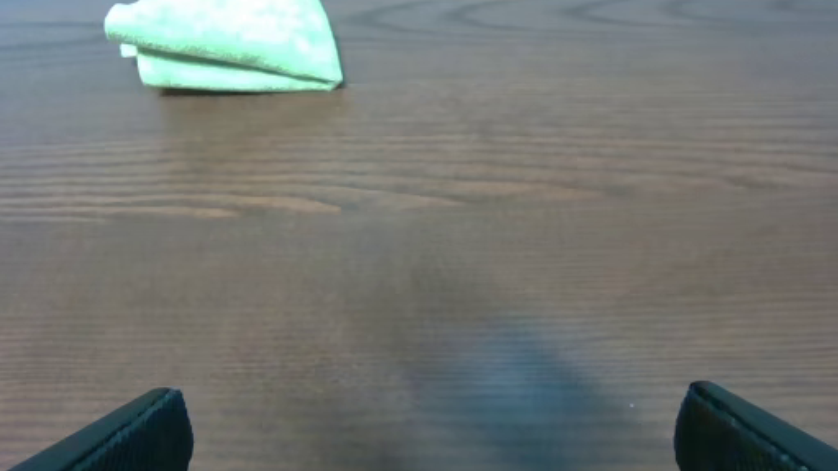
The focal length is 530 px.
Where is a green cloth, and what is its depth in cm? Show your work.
Location: (232, 35)
Endpoints: (107, 35), (332, 35)
Size in pixels = 332 - 107 = 225 px
Actual size ≈ 15.2 cm
Distance from the camera = focal length × actual size / size in pixels = 530 × 15.2 / 225 = 35.8 cm
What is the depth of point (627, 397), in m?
0.235
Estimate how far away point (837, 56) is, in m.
0.435
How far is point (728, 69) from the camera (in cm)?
42.5
